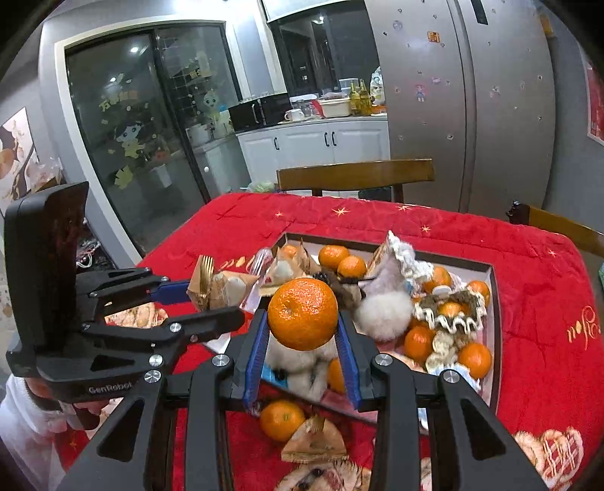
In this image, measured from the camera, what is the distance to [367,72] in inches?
53.01

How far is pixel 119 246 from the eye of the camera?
1.182 metres

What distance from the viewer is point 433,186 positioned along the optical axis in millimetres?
1014

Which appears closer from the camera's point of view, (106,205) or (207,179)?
(106,205)

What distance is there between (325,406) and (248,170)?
86.60 inches

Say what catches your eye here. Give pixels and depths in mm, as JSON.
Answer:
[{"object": "tray", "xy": [495, 302], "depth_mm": 194}, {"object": "large orange", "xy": [303, 314], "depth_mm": 104}]

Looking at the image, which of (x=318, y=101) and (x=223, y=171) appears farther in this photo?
(x=223, y=171)

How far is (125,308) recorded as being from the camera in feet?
0.472

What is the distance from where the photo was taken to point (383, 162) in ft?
2.129

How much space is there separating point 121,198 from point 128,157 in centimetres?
29.5

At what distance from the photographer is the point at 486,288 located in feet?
0.654

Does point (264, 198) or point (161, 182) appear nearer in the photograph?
point (264, 198)

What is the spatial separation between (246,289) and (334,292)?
0.241ft

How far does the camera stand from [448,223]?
355 millimetres

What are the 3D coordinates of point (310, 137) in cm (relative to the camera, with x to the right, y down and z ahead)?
(7.1, -89.4, 158.3)

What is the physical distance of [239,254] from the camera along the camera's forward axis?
0.415 metres

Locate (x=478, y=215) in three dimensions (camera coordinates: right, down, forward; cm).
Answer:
(92.7, -21.8, 94.4)

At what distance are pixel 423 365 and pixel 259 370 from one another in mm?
171
